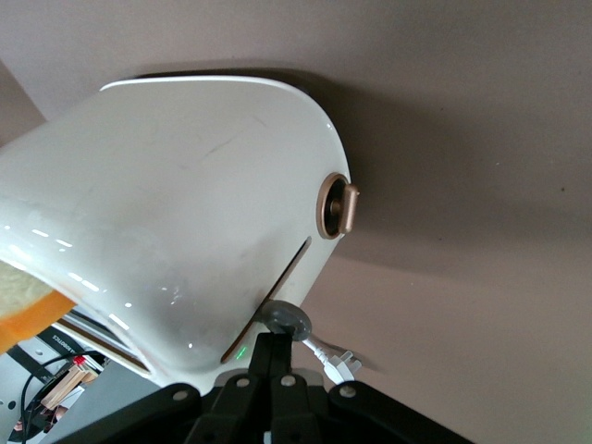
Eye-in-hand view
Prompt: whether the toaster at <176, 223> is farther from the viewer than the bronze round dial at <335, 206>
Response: no

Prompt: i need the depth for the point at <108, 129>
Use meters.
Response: about 0.194 m

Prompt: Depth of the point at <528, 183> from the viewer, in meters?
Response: about 0.192 m

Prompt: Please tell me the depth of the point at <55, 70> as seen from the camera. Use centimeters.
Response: about 33.2 cm

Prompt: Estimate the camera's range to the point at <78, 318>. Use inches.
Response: about 9.3 in

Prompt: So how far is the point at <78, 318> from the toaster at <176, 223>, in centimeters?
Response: about 15.1 cm

